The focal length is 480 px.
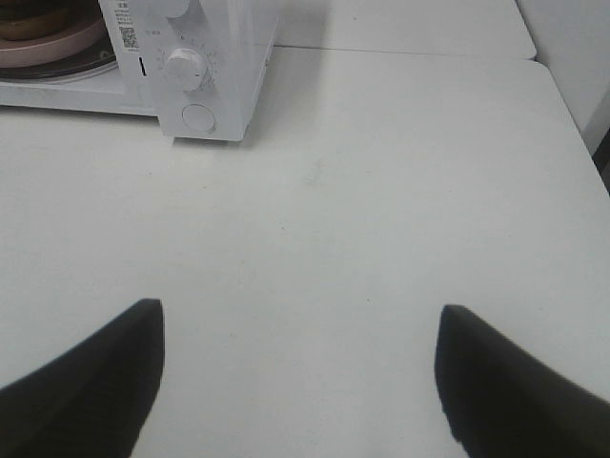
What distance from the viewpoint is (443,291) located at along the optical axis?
0.413 m

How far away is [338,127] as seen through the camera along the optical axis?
0.568m

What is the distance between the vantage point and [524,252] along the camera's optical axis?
0.442 metres

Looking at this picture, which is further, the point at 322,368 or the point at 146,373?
the point at 322,368

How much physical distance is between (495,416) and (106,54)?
60.8 cm

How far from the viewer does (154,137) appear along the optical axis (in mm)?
553

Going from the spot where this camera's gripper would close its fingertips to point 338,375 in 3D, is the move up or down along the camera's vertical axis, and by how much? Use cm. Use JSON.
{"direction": "down", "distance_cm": 9.3}

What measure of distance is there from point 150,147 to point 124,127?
53mm

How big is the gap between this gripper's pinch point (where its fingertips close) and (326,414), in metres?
0.248

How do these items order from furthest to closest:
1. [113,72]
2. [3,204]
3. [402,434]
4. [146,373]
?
[113,72], [3,204], [402,434], [146,373]

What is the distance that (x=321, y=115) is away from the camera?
58.4cm

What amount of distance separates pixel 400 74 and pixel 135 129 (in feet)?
1.147

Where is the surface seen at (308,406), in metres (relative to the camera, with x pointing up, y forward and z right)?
(-0.141, 0.344, 0.003)

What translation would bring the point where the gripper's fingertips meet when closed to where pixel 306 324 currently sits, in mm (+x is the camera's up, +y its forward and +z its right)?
(-62, 269, 1)

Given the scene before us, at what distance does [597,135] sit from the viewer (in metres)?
0.562

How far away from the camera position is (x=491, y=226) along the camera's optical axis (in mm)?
463

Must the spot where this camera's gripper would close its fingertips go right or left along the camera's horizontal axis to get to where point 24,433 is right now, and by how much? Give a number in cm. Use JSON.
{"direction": "left", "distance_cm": 3.5}

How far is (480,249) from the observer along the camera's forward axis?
1.458 feet

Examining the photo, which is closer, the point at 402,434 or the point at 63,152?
the point at 402,434

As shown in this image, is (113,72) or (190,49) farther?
(113,72)

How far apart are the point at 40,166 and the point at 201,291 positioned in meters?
0.255

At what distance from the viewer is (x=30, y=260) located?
1.427 ft

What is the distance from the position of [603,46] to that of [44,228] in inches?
24.53

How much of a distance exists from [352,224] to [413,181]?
9.2 cm

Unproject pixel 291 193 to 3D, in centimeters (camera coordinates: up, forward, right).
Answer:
(1.9, 49.4, -1.4)

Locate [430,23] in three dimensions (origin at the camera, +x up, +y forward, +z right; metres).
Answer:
(0.289, 0.740, 0.194)

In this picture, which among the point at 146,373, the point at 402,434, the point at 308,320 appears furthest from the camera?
the point at 308,320
